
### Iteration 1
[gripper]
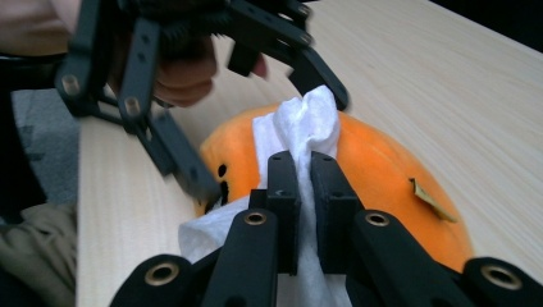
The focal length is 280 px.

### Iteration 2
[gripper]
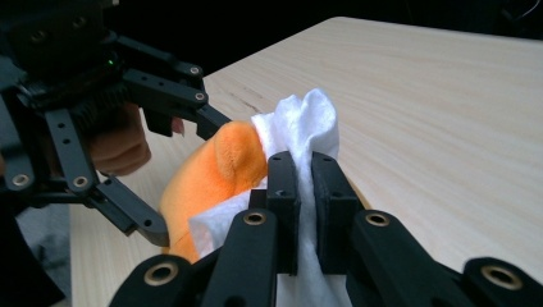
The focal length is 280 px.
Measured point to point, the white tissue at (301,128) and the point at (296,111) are 0.6 inches apart.
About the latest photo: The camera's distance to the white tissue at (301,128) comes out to 4.8 inches.
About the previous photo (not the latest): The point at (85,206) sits 8.3 inches from the camera.
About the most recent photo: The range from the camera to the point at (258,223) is 2.6 inches.
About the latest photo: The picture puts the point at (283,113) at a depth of 5.3 inches.
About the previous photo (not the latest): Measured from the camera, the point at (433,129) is 11.1 inches away.
